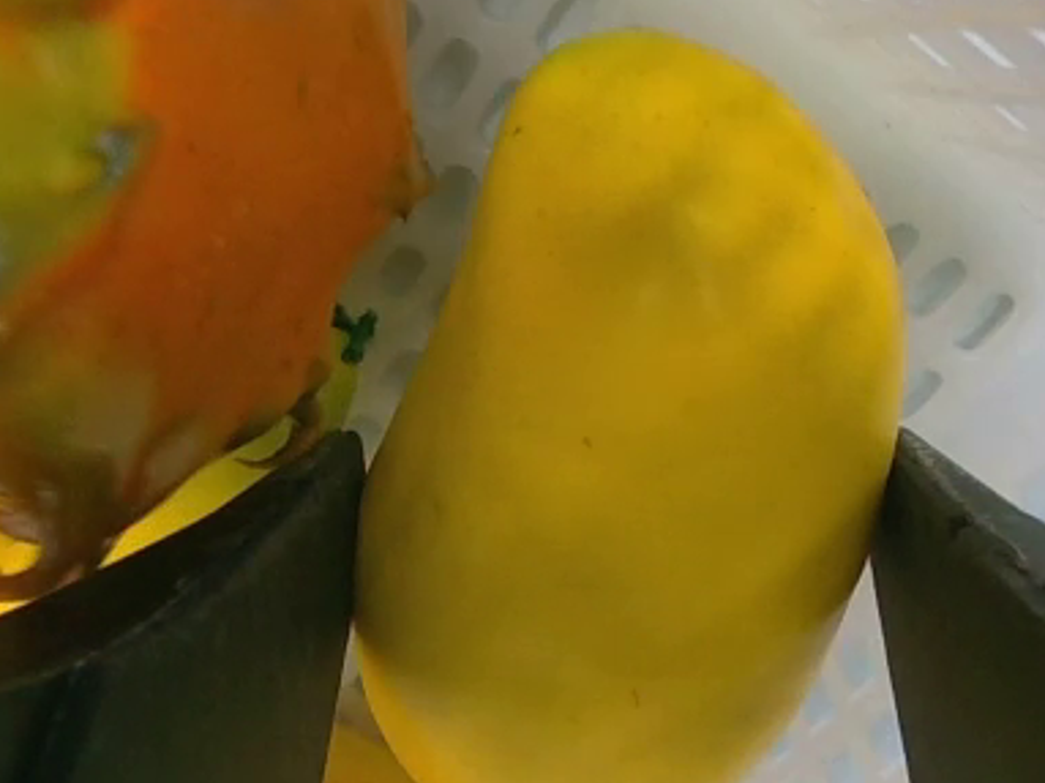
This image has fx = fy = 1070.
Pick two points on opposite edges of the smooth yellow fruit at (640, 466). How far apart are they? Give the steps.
True span: about 5.7 cm
Endpoints: (411, 379), (865, 551)
Span in pixels = sqrt((865 - 411)^2 + (551 - 379)^2) = 485 px
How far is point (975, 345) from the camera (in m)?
0.161
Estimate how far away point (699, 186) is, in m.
0.107
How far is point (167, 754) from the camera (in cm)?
8.2
